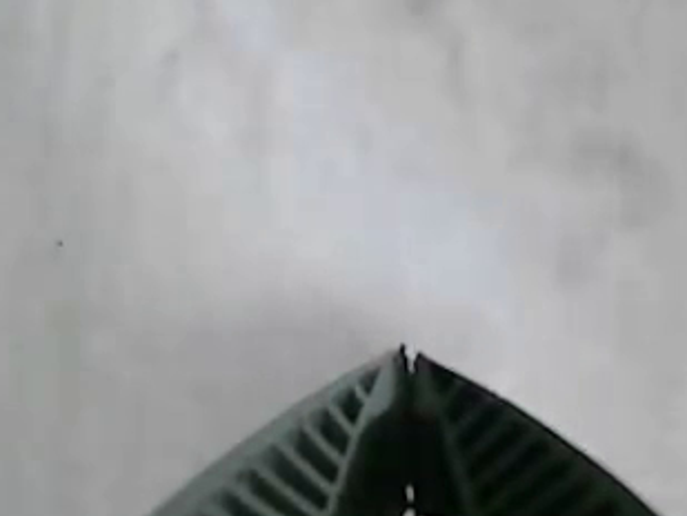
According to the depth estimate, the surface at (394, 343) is 14.4 centimeters from the camera.
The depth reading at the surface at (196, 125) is 15.7 centimeters.
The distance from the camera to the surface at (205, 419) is 15.1 centimeters.
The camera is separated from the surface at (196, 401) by 15.2 centimeters.
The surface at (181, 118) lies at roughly 15.7 centimeters from the camera.
